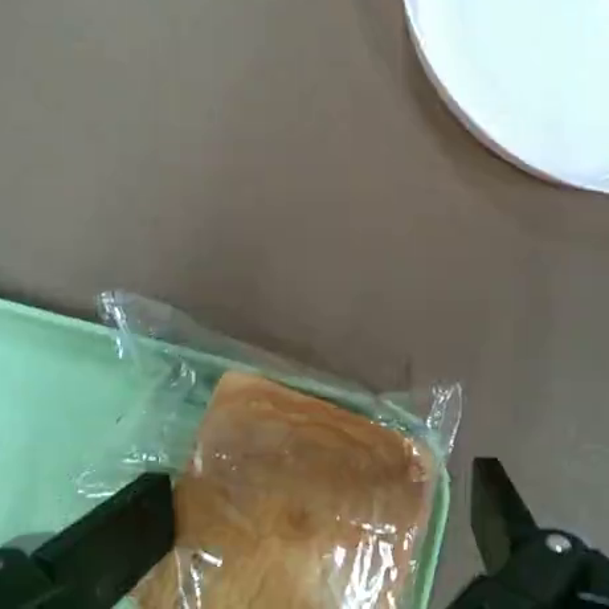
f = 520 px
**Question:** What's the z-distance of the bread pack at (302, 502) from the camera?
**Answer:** ~14 cm.

